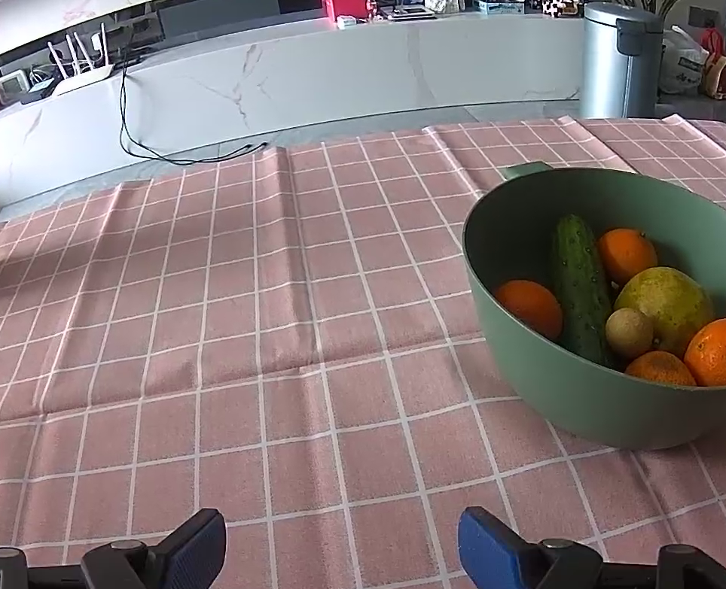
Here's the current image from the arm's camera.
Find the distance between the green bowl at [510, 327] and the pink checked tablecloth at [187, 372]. Around 20.3 cm.
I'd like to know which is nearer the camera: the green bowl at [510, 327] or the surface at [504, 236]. The green bowl at [510, 327].
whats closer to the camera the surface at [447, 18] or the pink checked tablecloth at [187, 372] The pink checked tablecloth at [187, 372].
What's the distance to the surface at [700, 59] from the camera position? Around 180.4 cm.
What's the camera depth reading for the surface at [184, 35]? Around 171.1 cm.
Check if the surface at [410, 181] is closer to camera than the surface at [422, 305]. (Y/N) N.
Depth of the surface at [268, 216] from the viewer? Around 48.3 cm.
